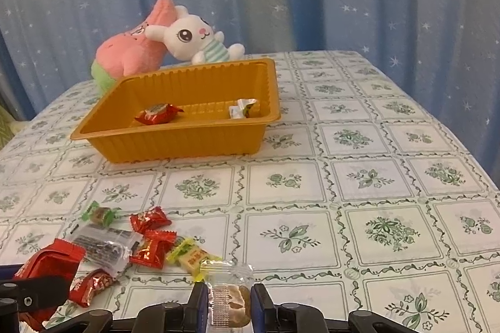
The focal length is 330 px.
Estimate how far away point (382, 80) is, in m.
0.553
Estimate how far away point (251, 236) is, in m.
0.312
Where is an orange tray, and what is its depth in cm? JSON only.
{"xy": [203, 90], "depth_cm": 52.9}
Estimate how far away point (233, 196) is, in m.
0.359
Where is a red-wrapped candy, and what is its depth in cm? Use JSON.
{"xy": [152, 219], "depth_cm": 32.6}
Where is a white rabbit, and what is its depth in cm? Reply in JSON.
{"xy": [189, 38], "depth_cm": 57.7}
